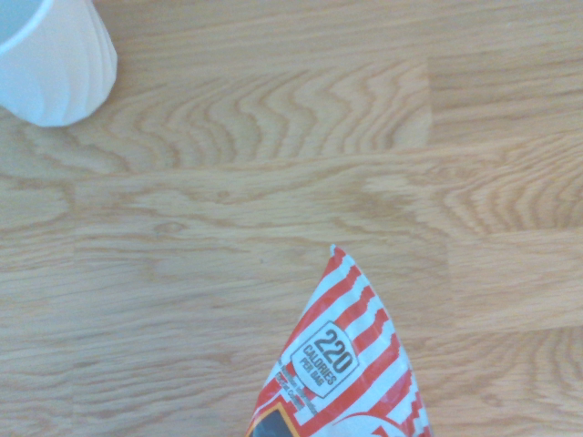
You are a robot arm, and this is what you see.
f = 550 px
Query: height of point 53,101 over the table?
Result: 3.4 centimeters
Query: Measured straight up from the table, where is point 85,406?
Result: 0.0 centimeters
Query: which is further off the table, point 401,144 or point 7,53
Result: Point 7,53
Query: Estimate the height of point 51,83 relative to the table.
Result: 4.6 centimeters
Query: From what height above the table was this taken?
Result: 28.7 centimeters
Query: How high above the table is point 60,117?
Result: 1.8 centimeters
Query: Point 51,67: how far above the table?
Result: 5.5 centimeters
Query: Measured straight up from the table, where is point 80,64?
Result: 4.2 centimeters
